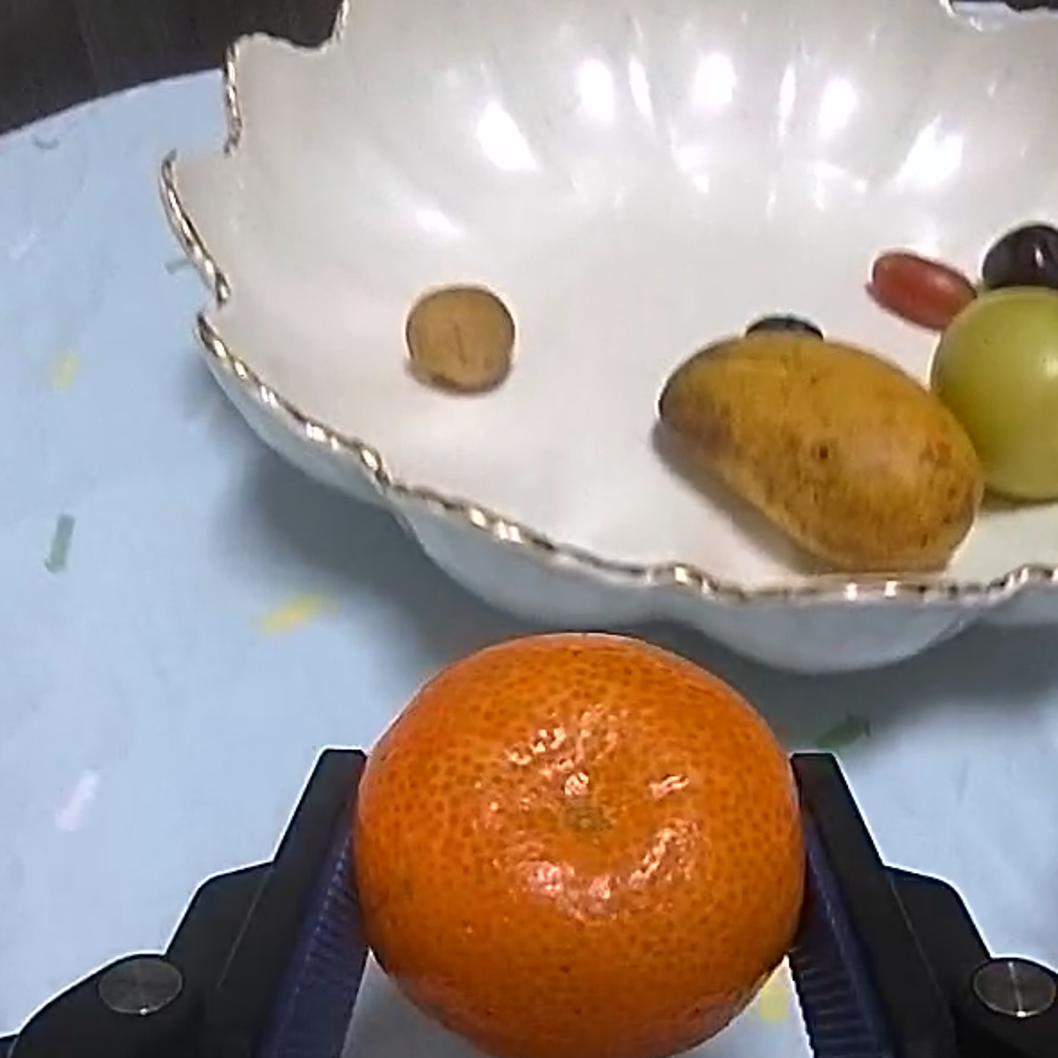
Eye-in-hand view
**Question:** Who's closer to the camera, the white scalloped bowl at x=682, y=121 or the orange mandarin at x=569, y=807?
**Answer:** The orange mandarin.

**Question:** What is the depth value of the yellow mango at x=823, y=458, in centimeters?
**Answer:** 21.6 cm.

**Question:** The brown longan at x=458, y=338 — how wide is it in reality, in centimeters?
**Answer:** 2.6 cm.

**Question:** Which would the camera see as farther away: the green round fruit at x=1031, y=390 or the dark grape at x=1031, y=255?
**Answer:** The dark grape.

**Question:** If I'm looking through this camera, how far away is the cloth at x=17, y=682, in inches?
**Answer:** 8.5 in.

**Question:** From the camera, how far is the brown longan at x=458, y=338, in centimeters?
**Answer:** 25.7 cm.

